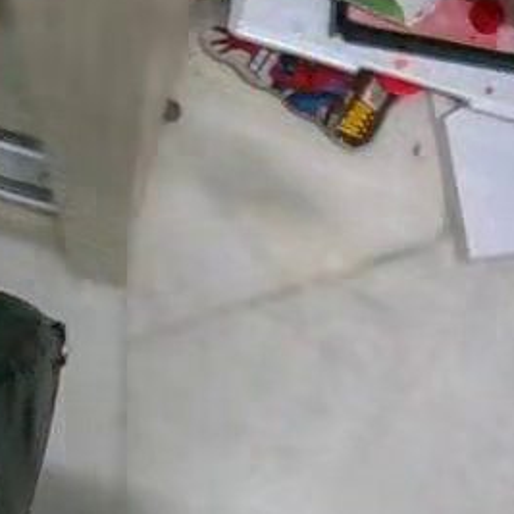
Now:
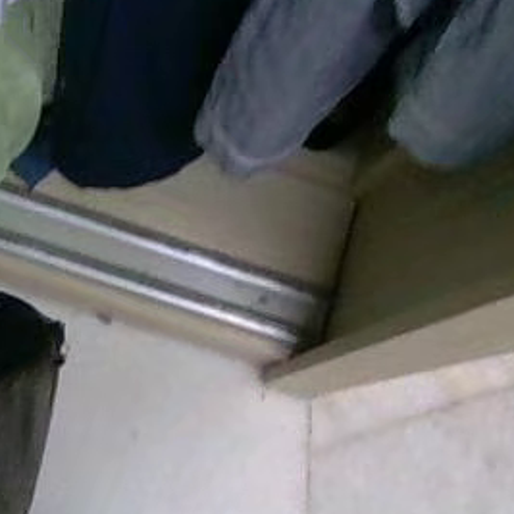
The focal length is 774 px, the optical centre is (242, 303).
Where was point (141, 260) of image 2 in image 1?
out of view
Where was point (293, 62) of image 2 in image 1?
out of view
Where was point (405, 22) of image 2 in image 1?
out of view
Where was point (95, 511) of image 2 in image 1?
out of view
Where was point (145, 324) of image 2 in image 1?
out of view
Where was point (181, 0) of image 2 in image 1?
out of view
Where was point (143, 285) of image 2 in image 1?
out of view
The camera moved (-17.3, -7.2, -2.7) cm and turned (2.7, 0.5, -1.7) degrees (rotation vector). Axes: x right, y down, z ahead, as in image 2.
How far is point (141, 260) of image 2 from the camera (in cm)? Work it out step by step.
Match in image 1: out of view, so can't triangulate
Depth ~ 61.1 cm
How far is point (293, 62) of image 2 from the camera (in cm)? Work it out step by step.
Match in image 1: out of view, so can't triangulate
Depth ~ 30.5 cm
